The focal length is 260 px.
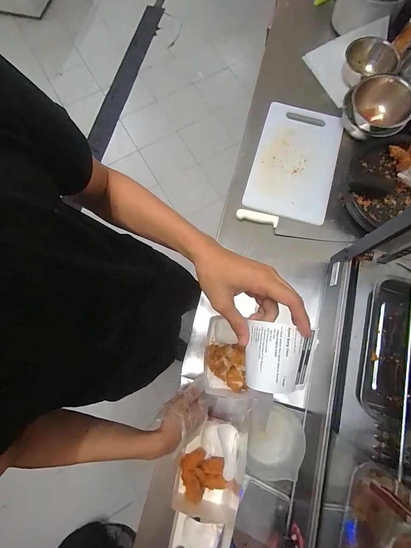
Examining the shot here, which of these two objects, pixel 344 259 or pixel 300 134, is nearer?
pixel 344 259

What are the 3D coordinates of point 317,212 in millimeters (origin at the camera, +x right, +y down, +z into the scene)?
(333, -183, 767)

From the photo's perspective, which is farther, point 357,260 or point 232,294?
point 357,260

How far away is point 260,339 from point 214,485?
0.492m

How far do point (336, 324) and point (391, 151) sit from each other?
1.836 ft

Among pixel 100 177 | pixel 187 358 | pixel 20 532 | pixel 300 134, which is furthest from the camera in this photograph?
pixel 20 532

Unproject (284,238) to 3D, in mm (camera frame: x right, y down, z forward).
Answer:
(237, -105, 775)

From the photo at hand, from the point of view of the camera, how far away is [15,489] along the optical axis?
4.424 feet

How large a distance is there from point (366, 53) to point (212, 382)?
1156 mm

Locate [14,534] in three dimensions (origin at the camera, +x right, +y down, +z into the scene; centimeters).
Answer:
(-90.5, 123.2, 121.9)

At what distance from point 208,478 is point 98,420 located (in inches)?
12.46

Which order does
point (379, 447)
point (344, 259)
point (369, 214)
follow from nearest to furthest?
1. point (379, 447)
2. point (344, 259)
3. point (369, 214)

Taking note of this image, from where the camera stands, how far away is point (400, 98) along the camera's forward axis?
29.39 inches

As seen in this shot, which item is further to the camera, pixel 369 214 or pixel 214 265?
pixel 369 214

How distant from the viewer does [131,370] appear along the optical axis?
1.583ft

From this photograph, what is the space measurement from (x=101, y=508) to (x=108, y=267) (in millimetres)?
1423

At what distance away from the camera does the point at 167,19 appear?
1.794 metres

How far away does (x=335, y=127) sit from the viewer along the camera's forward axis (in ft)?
2.723

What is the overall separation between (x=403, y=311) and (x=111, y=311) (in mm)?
625

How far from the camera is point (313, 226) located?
76.5 centimetres

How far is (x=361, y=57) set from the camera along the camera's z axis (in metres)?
0.873

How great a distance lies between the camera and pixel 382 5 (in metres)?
0.872

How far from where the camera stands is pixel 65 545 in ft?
4.330
